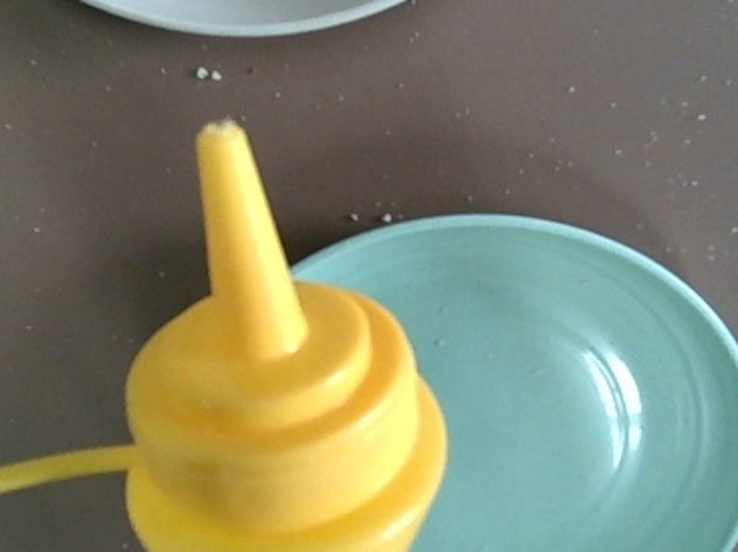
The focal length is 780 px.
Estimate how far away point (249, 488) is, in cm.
8.8
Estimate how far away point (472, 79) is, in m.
0.23
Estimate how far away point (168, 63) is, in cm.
22.9
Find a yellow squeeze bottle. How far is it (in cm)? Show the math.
Pixel: (289, 426)
Endpoints: (131, 426), (425, 512)
Size in the image = √((425 - 131)² + (512 - 426)²) = 306 px
Real size ≈ 3.7 cm
Distance = focal length · real size / size in the image = 780 · 3.7 / 306 = 9.4 cm
